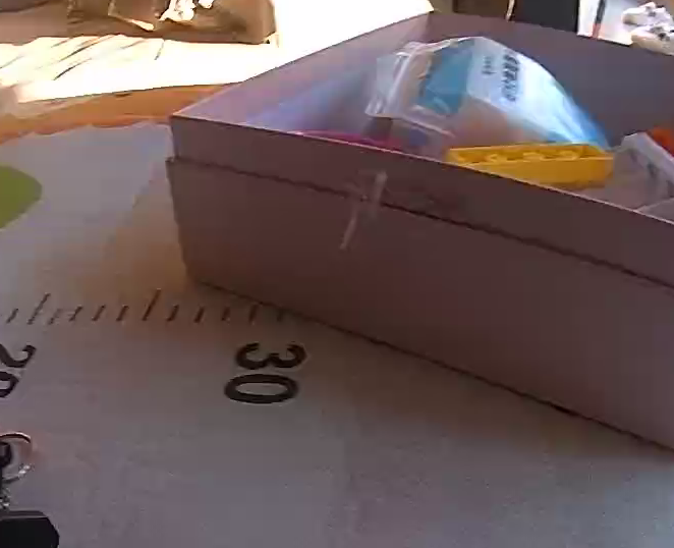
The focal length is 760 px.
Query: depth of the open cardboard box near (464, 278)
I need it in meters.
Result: approximately 0.216 m
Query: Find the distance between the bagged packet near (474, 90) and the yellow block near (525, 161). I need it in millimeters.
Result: approximately 37 mm
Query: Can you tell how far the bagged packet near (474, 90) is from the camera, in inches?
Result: approximately 11.0 in
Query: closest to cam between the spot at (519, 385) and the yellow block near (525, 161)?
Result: the spot at (519, 385)
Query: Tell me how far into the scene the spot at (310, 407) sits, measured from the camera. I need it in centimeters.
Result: approximately 22.5 cm
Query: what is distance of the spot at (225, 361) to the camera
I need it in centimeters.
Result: approximately 24.8 cm
